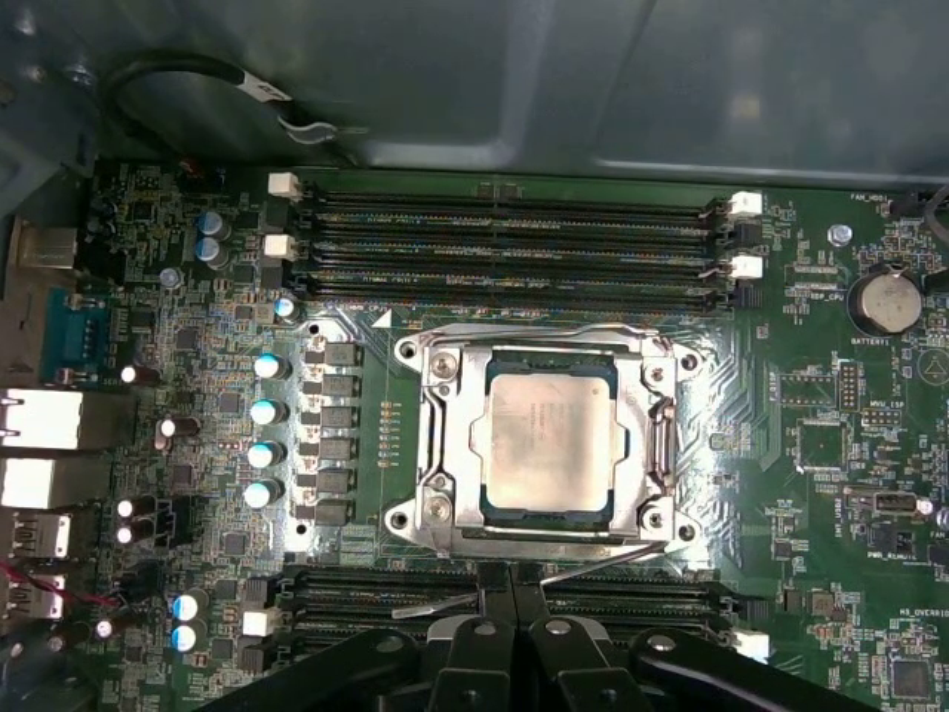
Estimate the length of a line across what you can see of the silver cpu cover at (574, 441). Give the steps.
Physical size ≈ 8.2 cm
Edges: (421, 437), (674, 444)
Size in the image = √((674 - 421)² + (444 - 437)²) = 253 px
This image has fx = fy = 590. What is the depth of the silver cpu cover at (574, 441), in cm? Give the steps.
Distance from the camera = focal length · physical size / size in the image = 590 · 8.2 / 253 = 19.1 cm
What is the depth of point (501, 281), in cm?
19.9
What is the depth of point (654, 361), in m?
0.192
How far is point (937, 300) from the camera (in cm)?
20.0
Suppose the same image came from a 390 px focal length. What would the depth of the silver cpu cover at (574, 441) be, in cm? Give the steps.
Distance from the camera = focal length · physical size / size in the image = 390 · 8.2 / 253 = 12.6 cm
